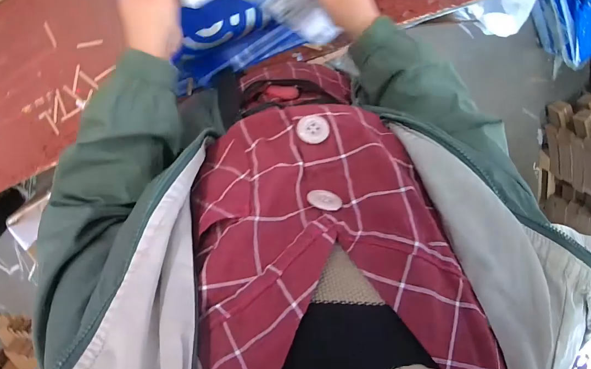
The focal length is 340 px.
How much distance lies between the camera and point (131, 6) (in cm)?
26.9

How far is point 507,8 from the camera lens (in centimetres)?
99.6

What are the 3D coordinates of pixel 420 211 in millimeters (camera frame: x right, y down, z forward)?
(83, 19, 210)

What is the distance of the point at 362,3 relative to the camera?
0.334 metres

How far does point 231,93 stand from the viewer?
405mm

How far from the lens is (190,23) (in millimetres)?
383

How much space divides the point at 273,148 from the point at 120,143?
0.153 m

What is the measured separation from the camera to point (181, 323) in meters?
0.163

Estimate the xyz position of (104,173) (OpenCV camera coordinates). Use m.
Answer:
(-0.180, -0.007, 0.284)

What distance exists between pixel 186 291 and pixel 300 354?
73 millimetres

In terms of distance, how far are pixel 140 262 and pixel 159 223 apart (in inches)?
1.08

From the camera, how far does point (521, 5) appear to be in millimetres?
964

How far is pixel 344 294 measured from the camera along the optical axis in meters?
0.182

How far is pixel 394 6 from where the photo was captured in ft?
1.660

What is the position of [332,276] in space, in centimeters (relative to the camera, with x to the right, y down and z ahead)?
(2.3, 5.3, 19.2)
